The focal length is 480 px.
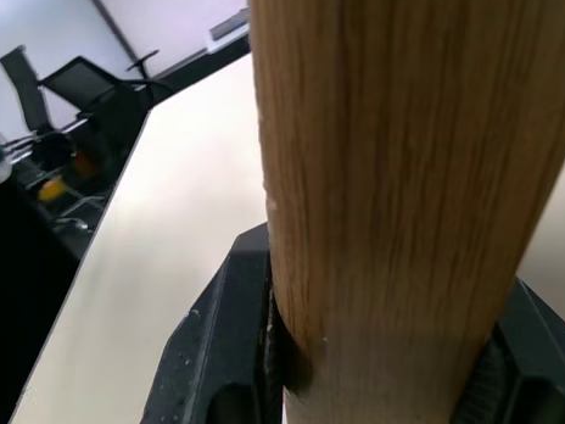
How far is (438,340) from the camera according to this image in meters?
0.06

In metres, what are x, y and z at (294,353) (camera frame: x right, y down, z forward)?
(0.002, 0.020, 0.067)

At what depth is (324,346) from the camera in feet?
0.21

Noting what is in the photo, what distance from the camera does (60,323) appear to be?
29.9 centimetres

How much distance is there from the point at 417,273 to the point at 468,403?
0.088 ft

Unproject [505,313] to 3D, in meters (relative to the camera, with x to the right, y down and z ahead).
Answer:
(0.029, 0.013, 0.062)

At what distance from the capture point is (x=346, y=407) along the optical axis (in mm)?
74

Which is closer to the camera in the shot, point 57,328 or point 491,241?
point 491,241

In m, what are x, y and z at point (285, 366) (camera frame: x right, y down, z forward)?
(0.001, 0.022, 0.071)

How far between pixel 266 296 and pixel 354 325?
1.3 centimetres

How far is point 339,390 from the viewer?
0.07 meters

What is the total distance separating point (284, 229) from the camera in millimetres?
55

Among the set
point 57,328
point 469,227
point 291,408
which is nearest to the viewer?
point 469,227

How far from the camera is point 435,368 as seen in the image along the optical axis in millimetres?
64

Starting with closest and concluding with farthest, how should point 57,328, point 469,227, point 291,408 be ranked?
point 469,227
point 291,408
point 57,328

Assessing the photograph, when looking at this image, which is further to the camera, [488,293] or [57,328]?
[57,328]

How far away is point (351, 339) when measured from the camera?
0.203 ft

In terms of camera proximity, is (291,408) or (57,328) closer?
(291,408)

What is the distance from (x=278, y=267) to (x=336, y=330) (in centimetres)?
1.1

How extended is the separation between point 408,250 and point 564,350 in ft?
0.08

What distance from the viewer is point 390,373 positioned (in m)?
0.07
